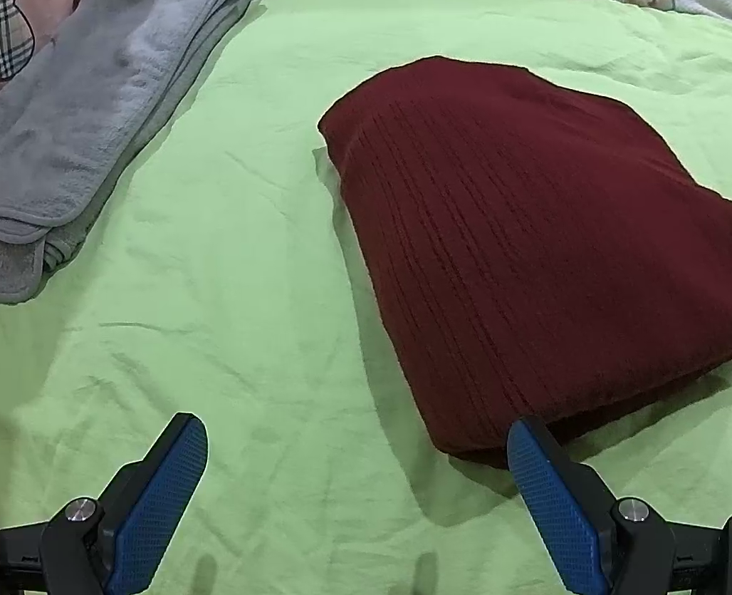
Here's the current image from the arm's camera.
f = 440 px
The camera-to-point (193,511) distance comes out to 18.4 cm.
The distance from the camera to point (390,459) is 19.4 cm.
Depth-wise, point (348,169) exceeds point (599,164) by 5.0 cm.
